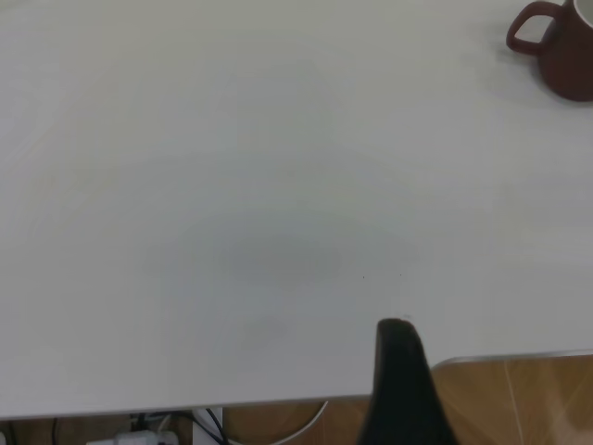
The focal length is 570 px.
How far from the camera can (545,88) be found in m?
0.56

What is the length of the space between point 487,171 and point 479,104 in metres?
0.07

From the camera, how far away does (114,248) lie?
492 mm

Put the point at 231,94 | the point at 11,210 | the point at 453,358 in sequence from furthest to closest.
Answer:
1. the point at 231,94
2. the point at 11,210
3. the point at 453,358

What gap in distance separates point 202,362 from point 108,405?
0.251 ft

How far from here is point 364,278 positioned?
1.572ft

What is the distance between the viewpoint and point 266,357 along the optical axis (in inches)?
17.85

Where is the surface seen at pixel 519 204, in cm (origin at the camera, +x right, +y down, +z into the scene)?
(19.2, -2.2, 50.6)

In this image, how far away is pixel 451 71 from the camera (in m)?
0.57

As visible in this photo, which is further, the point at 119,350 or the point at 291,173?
the point at 291,173

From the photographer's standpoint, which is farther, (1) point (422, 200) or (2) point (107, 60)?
(2) point (107, 60)

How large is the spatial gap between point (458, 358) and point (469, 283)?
6.4 cm

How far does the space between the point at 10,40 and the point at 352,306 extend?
1.458 ft

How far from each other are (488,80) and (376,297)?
0.829ft

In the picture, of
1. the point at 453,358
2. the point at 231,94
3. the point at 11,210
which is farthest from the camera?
the point at 231,94

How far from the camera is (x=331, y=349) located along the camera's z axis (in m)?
0.46

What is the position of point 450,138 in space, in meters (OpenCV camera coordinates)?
(0.139, -0.085, 0.535)

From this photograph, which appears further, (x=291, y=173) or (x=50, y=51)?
(x=50, y=51)

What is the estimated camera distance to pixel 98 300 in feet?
1.55

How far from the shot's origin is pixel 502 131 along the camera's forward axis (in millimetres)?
538

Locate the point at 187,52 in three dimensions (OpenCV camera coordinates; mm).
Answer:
(-117, -180, 580)

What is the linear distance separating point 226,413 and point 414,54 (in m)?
1.00

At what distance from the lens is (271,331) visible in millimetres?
462
